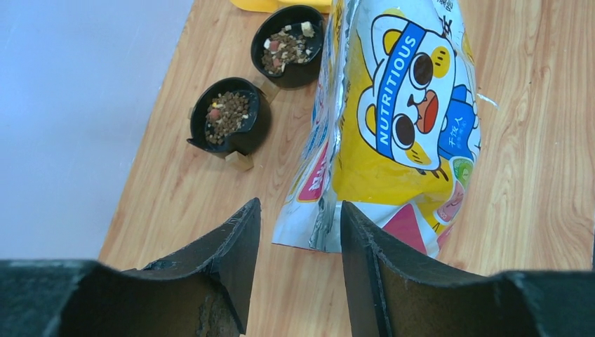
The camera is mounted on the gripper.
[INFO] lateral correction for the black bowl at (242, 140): left
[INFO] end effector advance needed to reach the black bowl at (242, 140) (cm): 23.4
